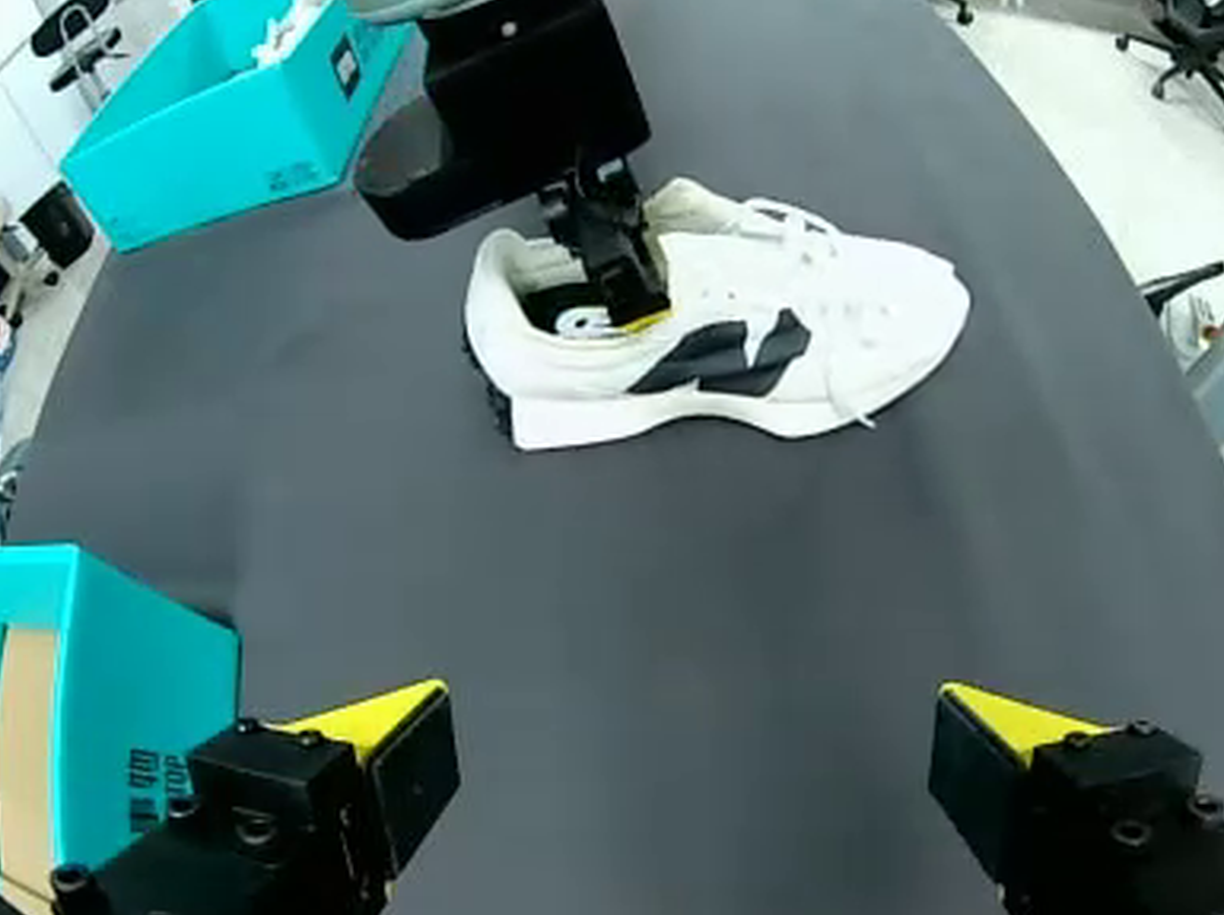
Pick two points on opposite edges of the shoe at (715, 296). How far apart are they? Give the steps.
True size ≈ 12.1 cm
Opposite edges: (711, 196), (722, 418)
Size in pixels = √((722 - 711)² + (418 - 196)²) = 222 px
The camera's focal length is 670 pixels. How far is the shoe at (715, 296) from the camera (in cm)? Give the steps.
Distance from the camera = focal length · true size / size in pixels = 670 · 12.1 / 222 = 36.5 cm
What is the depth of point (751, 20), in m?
0.645
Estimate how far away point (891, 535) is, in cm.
35.4
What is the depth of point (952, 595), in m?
0.336
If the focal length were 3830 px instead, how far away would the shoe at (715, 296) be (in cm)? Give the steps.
Distance from the camera = focal length · true size / size in pixels = 3830 · 12.1 / 222 = 208.8 cm
